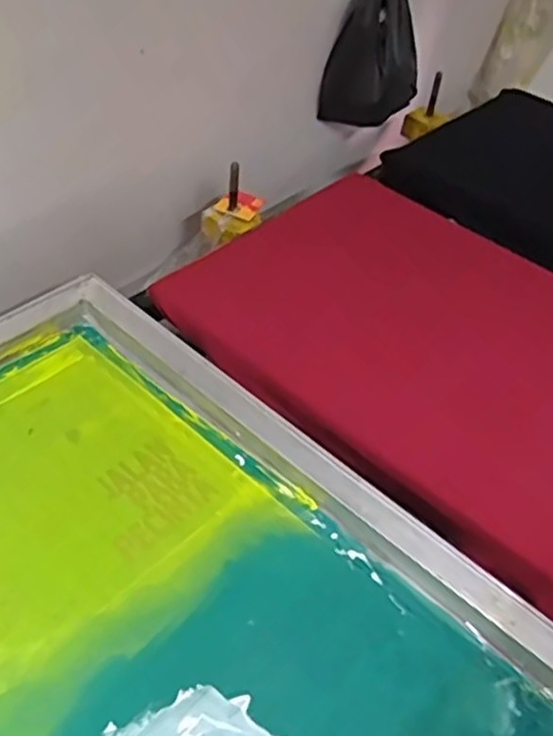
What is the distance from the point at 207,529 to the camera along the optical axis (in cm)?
62.9

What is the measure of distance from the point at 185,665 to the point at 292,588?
10.7 cm

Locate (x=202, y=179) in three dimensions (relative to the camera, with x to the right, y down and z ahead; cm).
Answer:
(-11.3, -28.8, 109.6)

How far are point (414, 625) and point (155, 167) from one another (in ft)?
2.486

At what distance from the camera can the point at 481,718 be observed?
53.9 cm

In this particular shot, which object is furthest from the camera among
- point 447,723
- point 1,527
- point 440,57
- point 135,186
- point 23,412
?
point 440,57

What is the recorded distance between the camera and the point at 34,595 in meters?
0.562

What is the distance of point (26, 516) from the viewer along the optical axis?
610 millimetres

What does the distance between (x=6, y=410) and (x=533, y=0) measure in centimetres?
128.8

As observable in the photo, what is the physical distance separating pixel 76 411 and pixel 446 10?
3.794ft

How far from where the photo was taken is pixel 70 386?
72.7 centimetres

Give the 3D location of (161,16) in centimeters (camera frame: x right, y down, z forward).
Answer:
(-15.5, -47.2, 96.6)

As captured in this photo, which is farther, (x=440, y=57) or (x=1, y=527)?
(x=440, y=57)

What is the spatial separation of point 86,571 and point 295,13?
850mm

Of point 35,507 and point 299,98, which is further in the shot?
point 299,98

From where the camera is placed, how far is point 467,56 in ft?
4.856

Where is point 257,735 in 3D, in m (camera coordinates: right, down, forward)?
(-0.014, 0.262, 0.513)

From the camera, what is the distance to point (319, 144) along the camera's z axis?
123.1 centimetres

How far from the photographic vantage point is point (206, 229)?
1000mm

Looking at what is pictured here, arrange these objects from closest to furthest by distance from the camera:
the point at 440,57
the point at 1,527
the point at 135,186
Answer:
the point at 1,527 → the point at 135,186 → the point at 440,57

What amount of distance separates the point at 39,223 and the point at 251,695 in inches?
29.94

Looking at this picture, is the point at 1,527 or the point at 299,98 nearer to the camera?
the point at 1,527

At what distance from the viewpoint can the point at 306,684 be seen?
0.542 metres
